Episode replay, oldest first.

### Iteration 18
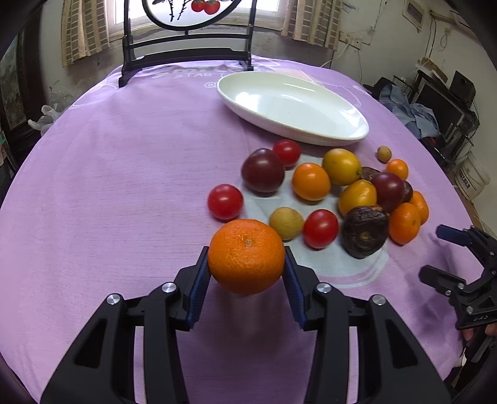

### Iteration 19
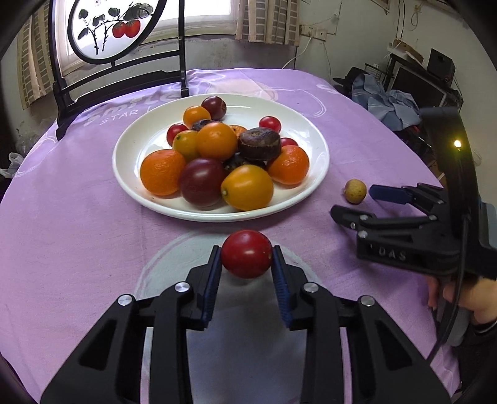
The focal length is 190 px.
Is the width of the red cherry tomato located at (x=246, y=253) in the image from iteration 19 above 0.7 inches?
Yes

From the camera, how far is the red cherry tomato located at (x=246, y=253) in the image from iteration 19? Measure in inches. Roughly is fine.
4 inches

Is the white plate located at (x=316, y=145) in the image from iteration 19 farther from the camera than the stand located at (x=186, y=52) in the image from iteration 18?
No

